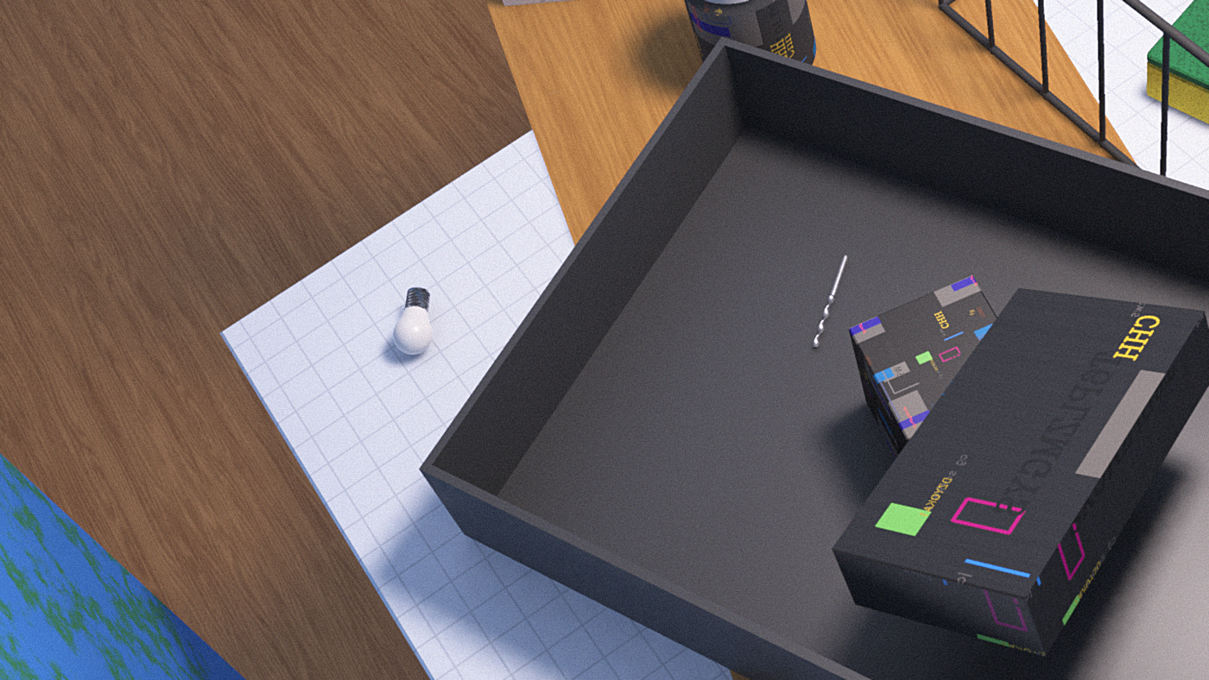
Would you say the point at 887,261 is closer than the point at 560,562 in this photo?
No

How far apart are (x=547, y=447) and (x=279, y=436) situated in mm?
951

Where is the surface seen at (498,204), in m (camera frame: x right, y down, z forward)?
(-0.063, -0.081, 1.069)

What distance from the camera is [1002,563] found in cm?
73.0

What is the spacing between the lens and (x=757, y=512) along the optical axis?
913mm

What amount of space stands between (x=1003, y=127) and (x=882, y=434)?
169 millimetres

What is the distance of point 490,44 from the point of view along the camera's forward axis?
6.861 ft

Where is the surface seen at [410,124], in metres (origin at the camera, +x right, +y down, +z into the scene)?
(-0.223, -0.248, 2.054)

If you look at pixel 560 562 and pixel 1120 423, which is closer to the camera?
pixel 1120 423

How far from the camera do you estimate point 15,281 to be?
2.072m

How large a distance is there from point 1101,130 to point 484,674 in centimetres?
44.1

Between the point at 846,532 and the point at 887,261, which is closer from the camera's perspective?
the point at 846,532

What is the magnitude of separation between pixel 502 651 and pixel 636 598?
0.091 meters

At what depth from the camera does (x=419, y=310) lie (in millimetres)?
1019

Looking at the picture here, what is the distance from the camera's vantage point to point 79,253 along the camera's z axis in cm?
207.2

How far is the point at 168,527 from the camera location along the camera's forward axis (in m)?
1.835

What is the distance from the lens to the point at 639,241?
98.8cm
